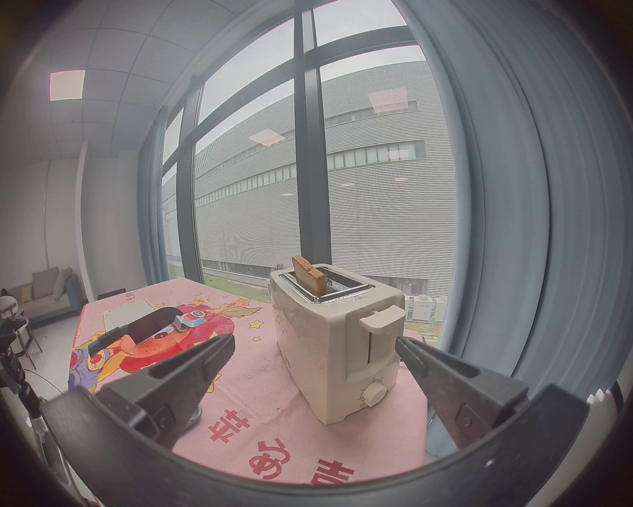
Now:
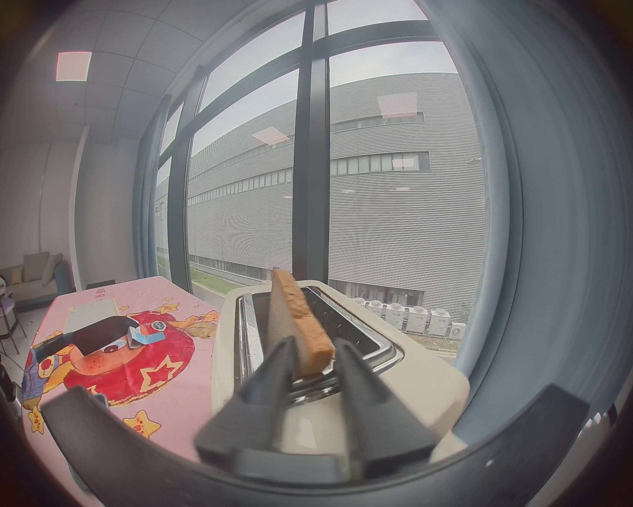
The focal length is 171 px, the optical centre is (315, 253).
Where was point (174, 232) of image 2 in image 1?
[185, 237]
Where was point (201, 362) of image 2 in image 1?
[242, 332]
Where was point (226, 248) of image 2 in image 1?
[238, 248]
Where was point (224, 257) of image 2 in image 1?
[236, 256]
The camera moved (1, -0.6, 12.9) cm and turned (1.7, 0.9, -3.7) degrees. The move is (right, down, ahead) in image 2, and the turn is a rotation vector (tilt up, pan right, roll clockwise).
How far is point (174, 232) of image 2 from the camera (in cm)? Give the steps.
In image 1: (185, 237)
Lens distortion: too large to triangulate
Estimated depth: about 132.3 cm
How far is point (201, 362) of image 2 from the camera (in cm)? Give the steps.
In image 1: (242, 332)
Lens distortion: too large to triangulate
Estimated depth: about 24.3 cm
